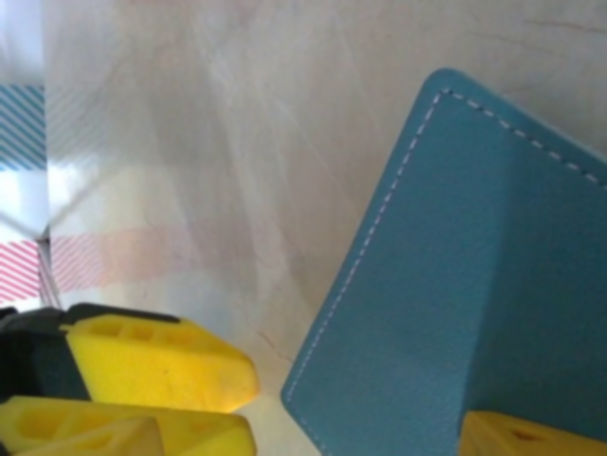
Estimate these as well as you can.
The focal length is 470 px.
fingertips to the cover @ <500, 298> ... 0.045 m.
